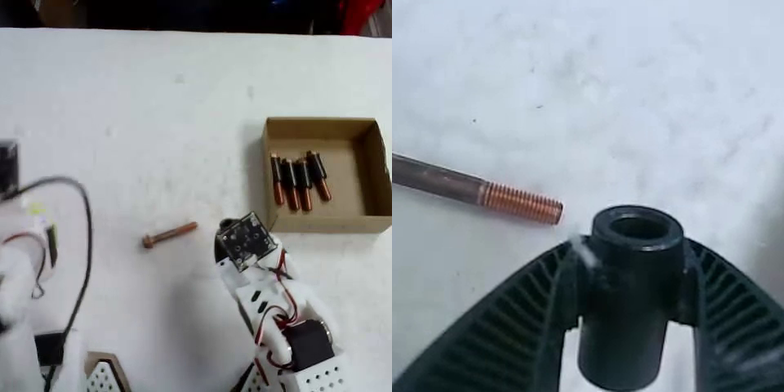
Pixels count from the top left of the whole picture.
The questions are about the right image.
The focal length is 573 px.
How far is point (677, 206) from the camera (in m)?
0.23
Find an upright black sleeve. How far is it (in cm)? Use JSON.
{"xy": [629, 310], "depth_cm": 12.3}
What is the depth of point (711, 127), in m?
0.25
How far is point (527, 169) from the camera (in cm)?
22.0
